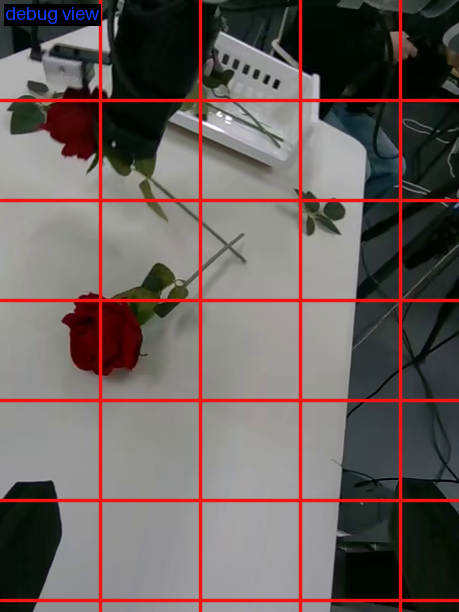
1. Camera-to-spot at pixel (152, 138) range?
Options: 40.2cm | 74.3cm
40.2cm
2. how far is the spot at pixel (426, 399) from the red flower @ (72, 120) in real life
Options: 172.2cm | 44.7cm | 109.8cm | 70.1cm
172.2cm
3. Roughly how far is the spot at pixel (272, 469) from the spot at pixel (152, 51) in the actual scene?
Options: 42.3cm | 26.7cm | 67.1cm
42.3cm
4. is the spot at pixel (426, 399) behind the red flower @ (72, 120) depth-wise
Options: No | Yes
Yes
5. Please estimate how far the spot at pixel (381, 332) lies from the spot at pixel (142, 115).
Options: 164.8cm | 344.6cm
164.8cm
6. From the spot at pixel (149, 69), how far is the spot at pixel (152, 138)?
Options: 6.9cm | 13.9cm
6.9cm
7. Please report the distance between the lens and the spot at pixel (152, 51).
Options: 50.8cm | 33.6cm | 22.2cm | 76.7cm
33.6cm
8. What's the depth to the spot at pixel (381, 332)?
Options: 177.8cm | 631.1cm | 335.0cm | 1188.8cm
177.8cm
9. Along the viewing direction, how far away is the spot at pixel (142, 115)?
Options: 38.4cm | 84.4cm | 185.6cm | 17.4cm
38.4cm
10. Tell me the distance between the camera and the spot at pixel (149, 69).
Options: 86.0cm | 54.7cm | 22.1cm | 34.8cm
34.8cm
